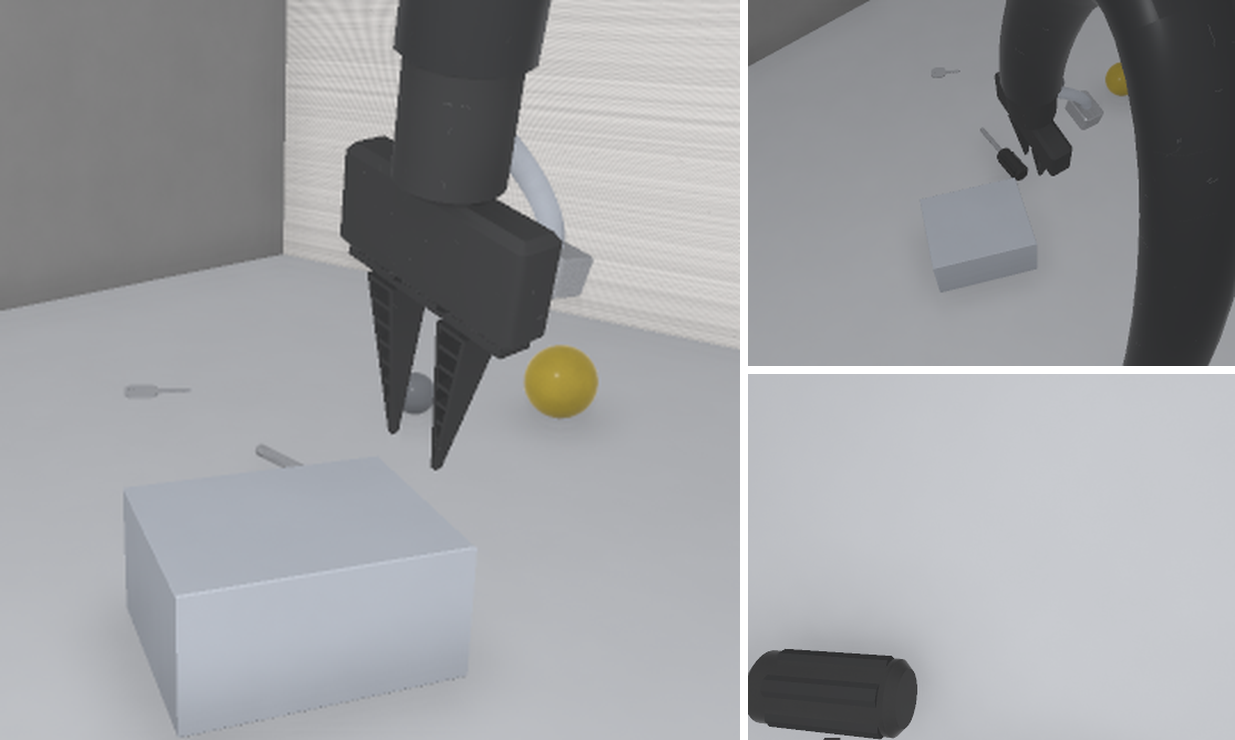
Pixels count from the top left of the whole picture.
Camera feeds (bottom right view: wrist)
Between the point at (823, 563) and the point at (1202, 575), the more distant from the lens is the point at (823, 563).
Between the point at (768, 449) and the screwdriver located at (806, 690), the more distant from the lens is the point at (768, 449).
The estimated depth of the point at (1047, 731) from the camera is 0.156 meters.
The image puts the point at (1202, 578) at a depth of 0.143 meters.
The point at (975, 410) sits 0.153 meters from the camera.
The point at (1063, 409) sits 0.147 meters from the camera.
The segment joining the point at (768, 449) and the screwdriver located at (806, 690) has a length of 0.090 meters.
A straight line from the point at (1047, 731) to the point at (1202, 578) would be 0.070 meters long.
